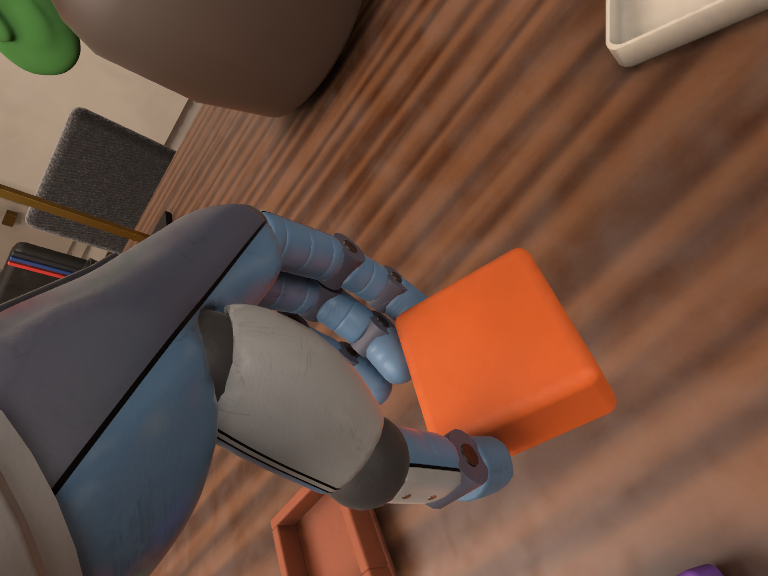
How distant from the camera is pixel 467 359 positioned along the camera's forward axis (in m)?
0.139

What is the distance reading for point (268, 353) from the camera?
0.079 m

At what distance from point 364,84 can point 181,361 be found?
54.9 cm

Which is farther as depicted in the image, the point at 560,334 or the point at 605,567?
the point at 605,567

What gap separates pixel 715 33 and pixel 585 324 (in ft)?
0.604

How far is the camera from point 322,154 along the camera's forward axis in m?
0.583

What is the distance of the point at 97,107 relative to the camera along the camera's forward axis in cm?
301.8

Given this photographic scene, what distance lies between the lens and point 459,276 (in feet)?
1.200

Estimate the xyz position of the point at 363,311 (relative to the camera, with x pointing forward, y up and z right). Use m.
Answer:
(0.162, -0.008, -0.007)

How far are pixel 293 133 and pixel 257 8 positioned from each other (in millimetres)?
189

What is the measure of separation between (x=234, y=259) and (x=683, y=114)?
0.946 feet

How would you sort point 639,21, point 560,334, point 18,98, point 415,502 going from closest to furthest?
point 415,502 → point 560,334 → point 639,21 → point 18,98

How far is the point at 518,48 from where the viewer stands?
0.390 meters

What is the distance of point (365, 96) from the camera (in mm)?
548

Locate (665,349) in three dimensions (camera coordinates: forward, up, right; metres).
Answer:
(0.248, -0.032, 0.147)

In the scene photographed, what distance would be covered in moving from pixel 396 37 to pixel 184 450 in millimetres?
560

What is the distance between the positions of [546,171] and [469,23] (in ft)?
0.664

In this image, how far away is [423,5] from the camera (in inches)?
20.21

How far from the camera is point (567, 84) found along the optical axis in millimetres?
343

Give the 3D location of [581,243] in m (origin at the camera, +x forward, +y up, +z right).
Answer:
(0.300, 0.028, 0.124)

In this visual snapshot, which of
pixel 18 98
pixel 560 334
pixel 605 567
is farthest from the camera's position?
pixel 18 98

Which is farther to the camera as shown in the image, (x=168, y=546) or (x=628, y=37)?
(x=628, y=37)

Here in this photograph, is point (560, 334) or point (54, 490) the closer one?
point (54, 490)
